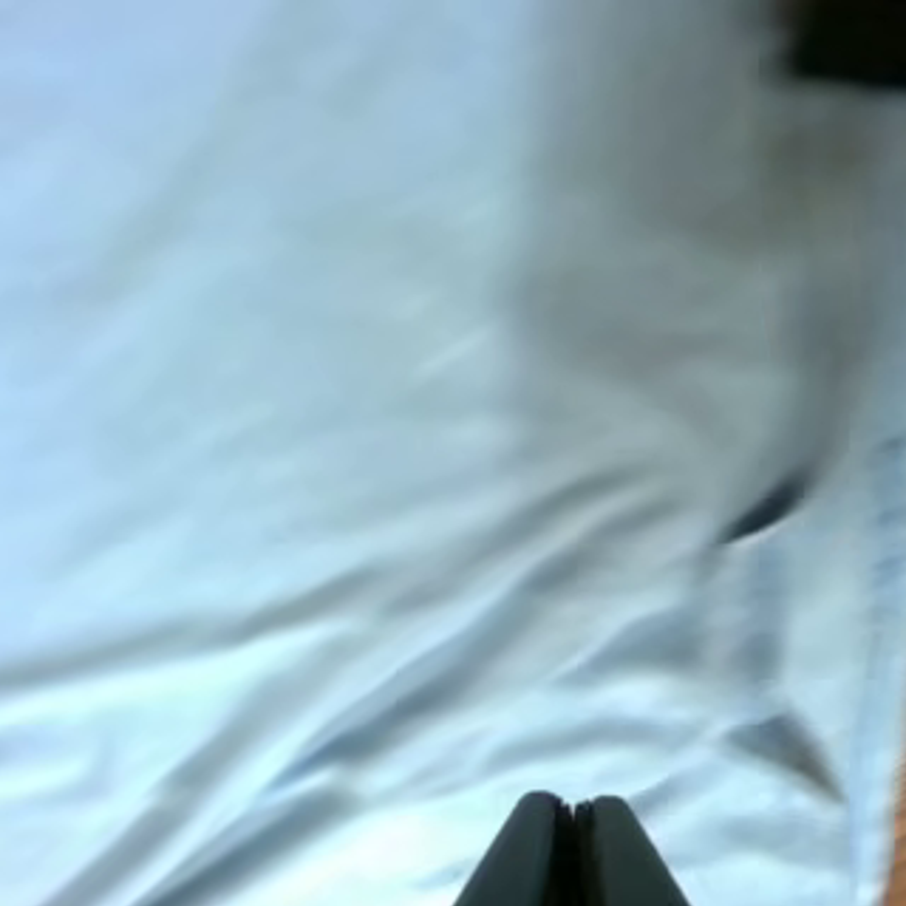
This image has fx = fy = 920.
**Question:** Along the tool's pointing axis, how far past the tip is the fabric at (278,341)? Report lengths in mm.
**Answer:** 110 mm.

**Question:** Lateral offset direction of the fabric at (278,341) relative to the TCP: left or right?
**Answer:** Left.

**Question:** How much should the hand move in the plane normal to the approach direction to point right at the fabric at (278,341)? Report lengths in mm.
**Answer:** 59 mm to the left, 25 mm up.

